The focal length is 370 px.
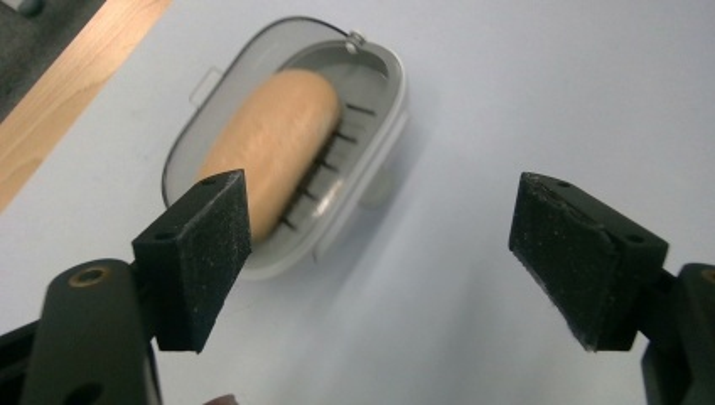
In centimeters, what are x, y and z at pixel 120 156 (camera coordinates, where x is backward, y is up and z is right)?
(-22.6, 2.9, -14.7)

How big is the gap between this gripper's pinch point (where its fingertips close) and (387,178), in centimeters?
11.0

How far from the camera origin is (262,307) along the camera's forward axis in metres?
0.205

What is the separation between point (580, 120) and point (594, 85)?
2.5cm

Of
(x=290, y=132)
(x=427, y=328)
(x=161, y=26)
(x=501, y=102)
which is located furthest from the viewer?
(x=161, y=26)

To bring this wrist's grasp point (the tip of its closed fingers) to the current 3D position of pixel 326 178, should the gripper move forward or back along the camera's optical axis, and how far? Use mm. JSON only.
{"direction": "forward", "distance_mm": 58}

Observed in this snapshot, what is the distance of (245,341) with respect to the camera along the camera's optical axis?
0.663 ft

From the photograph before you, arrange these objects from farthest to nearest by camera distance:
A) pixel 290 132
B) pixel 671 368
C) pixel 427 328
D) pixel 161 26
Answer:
pixel 161 26 > pixel 427 328 > pixel 290 132 > pixel 671 368

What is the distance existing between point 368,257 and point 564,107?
0.148 metres

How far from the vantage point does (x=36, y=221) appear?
0.220 metres

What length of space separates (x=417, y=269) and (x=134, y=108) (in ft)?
0.666

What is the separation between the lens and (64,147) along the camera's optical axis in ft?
0.750

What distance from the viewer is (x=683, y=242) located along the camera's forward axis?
0.203 m

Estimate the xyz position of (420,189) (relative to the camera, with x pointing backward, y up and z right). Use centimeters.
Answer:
(-21.5, 0.8, 3.7)

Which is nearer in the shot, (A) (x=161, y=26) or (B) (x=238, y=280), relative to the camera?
(B) (x=238, y=280)

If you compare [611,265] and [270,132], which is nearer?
[611,265]

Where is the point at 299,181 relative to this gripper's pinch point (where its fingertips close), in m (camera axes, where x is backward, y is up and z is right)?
(-0.062, 0.005, -0.032)

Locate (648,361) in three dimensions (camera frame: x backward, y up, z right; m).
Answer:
(-0.070, -0.031, 0.056)

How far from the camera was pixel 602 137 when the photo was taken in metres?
0.215

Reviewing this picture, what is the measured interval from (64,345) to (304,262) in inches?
6.13

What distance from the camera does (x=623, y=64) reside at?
22.2 centimetres

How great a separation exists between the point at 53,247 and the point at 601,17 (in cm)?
36.4

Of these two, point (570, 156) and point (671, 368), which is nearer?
point (671, 368)

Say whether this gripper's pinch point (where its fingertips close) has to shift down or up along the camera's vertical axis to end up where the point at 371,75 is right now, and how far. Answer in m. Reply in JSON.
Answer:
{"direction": "up", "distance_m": 0.059}

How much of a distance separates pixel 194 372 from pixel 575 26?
30.6cm

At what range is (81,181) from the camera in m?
0.224

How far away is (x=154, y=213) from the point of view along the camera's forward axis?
0.218 metres
